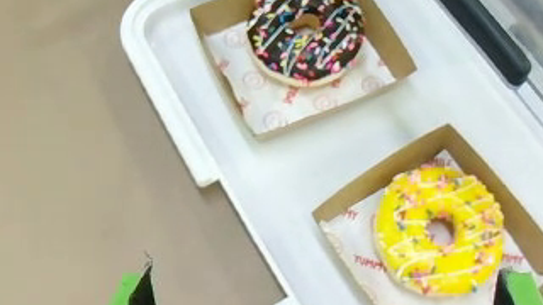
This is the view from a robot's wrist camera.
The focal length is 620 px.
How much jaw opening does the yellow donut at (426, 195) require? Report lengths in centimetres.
8.9cm
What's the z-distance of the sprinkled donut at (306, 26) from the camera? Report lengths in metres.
0.480m
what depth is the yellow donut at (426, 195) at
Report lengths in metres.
0.419m
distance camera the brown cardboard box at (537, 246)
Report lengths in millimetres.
417mm
